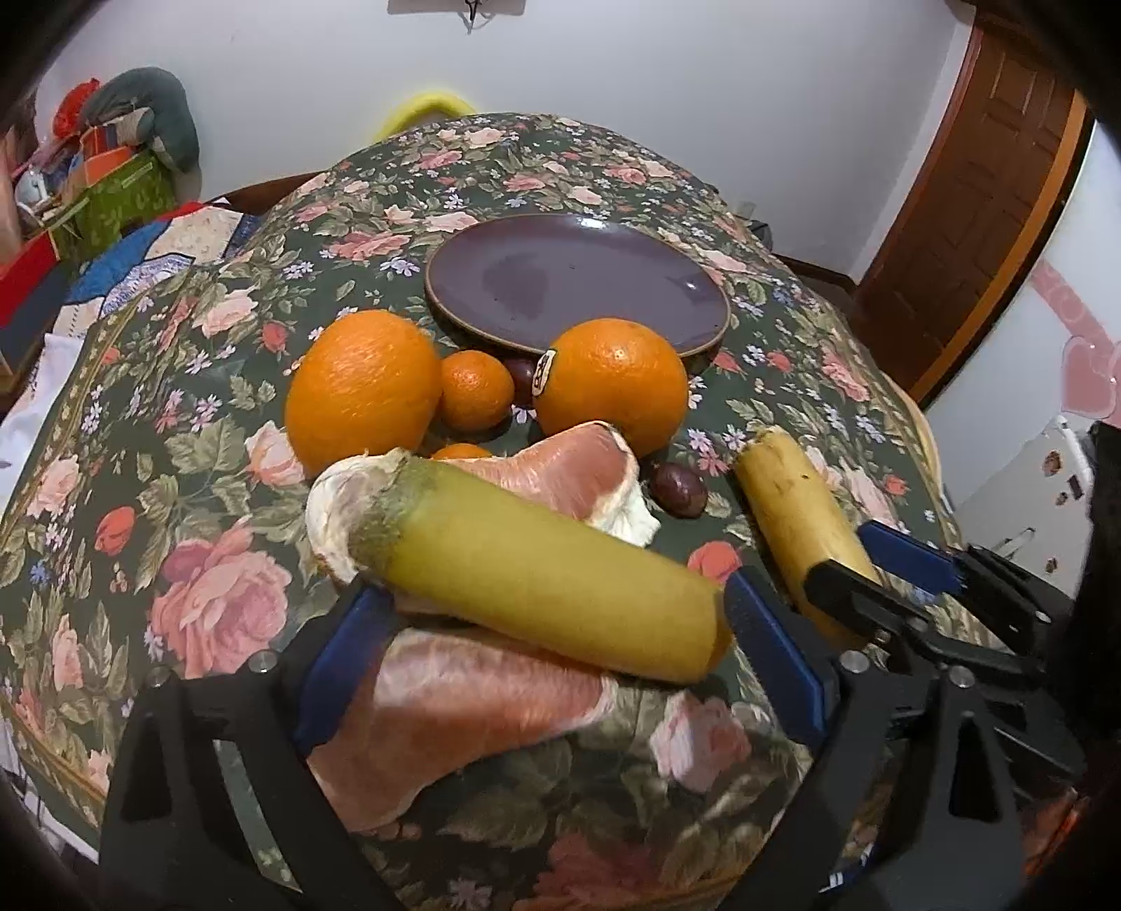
Sweeping the small mandarin at pixel x=477, y=389 away from the dark chestnut-like fruit at pixel x=677, y=488 means moving it which way in the image, left or right?
Left.

Counting sideways only, which of the dark chestnut-like fruit at pixel x=677, y=488 or the small mandarin at pixel x=477, y=389 sits farther from the left side of the frame?
The dark chestnut-like fruit.

